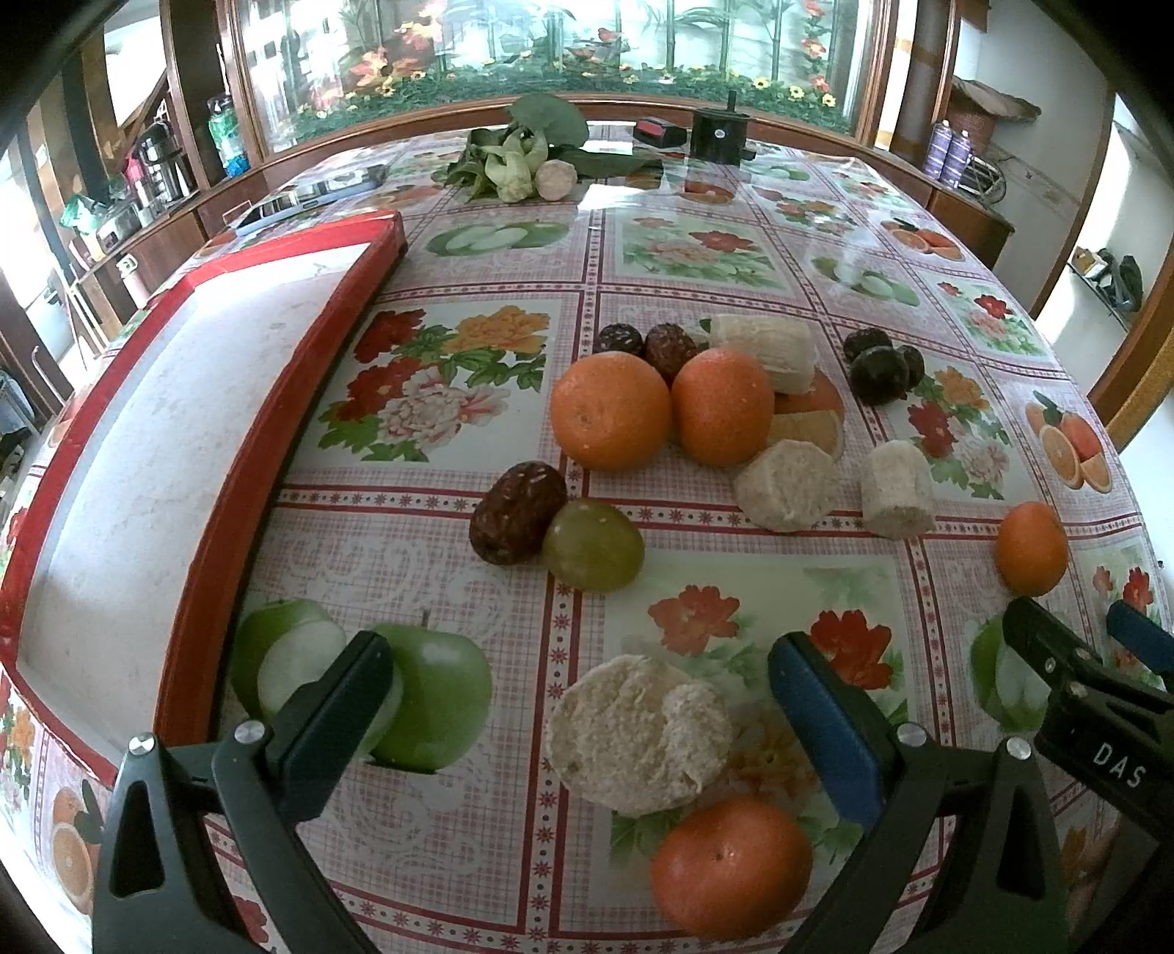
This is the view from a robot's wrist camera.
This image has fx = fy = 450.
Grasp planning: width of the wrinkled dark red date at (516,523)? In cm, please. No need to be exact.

2 centimeters, roughly.

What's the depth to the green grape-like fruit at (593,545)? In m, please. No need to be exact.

It's about 0.11 meters away.

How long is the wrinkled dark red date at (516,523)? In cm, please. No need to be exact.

Looks like 3 centimeters.

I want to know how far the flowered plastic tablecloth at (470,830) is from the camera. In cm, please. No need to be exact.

Around 9 centimeters.

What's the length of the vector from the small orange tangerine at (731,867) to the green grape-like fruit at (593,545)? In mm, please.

~80 millimeters

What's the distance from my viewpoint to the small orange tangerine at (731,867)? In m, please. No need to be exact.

Approximately 0.06 meters.

